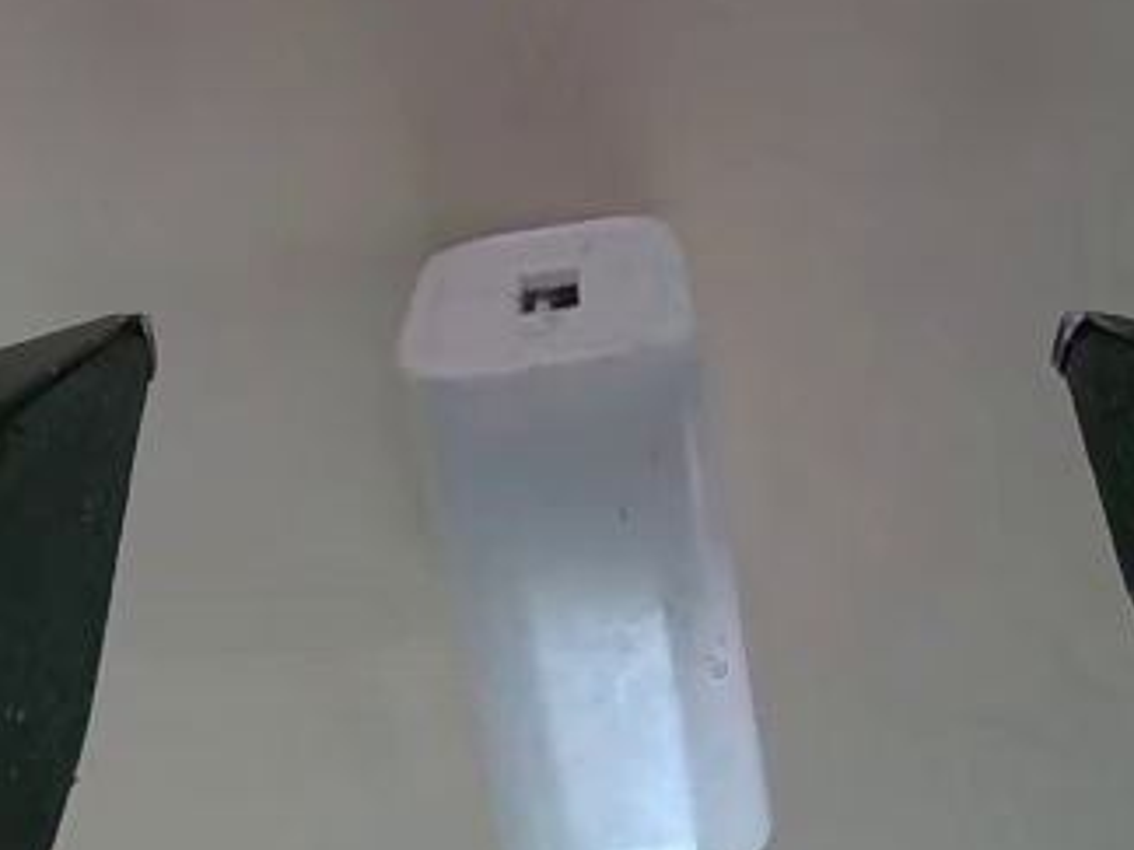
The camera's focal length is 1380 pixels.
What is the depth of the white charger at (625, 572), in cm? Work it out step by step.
Real size ≈ 2.3 cm
Opposite edges: (457, 598), (730, 556)
Size in the image = √((730 - 457)² + (598 - 556)²) = 276 px
Depth = focal length × real size / size in the image = 1380 × 2.3 / 276 = 11.5 cm
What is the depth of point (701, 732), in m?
0.12
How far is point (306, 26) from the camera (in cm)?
12.5
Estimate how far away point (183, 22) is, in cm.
12.6
